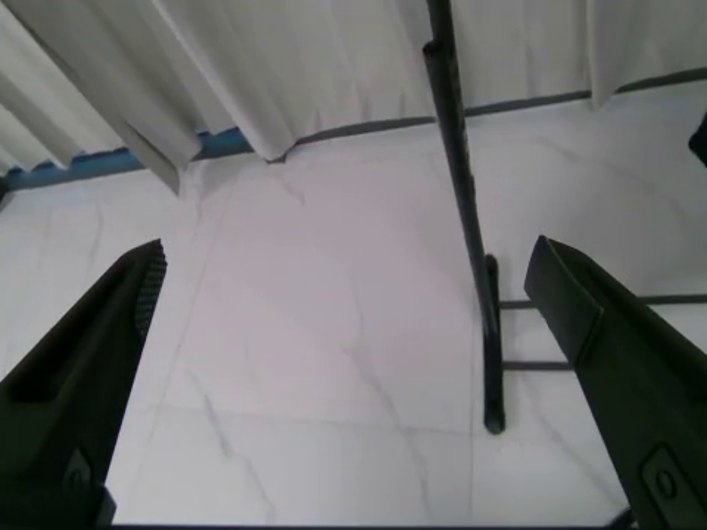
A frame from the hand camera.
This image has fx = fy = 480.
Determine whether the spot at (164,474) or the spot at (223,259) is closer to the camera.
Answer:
Closer: the spot at (164,474)
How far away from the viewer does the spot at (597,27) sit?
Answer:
Somewhere near 1193 millimetres.
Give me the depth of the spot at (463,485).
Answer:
The spot at (463,485) sits about 981 millimetres away.
